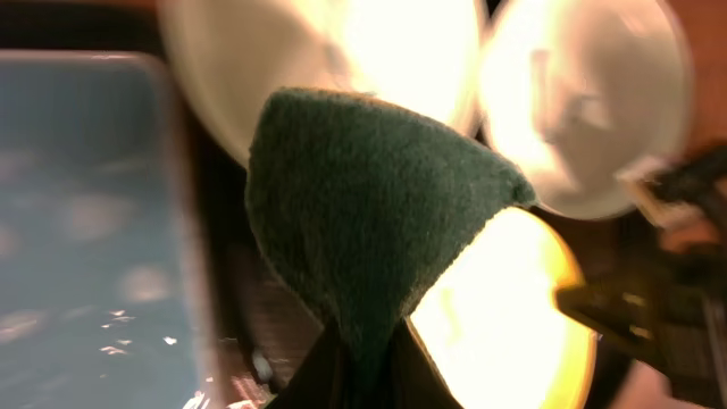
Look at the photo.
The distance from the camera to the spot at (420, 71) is 23.4 centimeters.
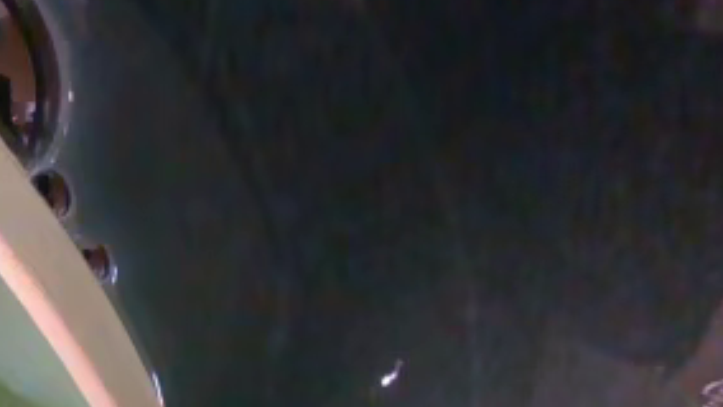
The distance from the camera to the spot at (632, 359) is 8.4 centimeters.
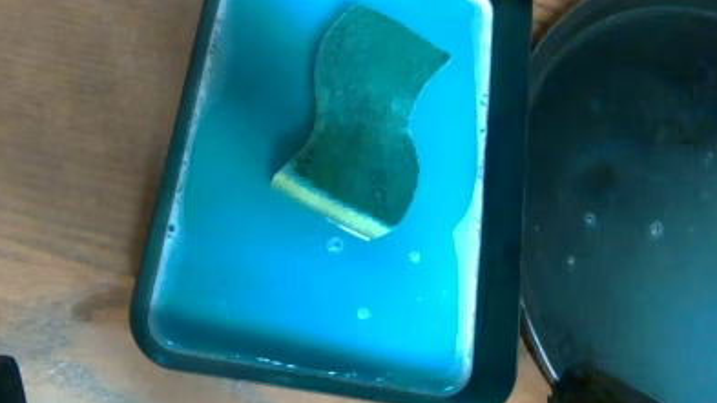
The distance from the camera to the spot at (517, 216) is 33.0 centimeters.
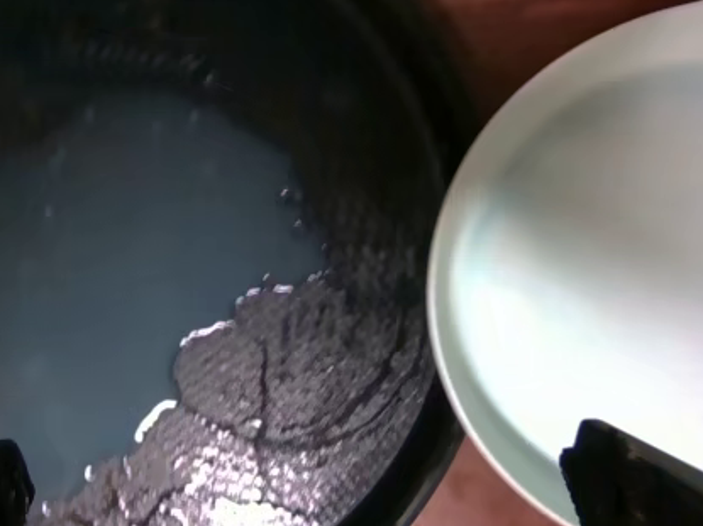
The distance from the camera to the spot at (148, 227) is 24.5 centimeters.
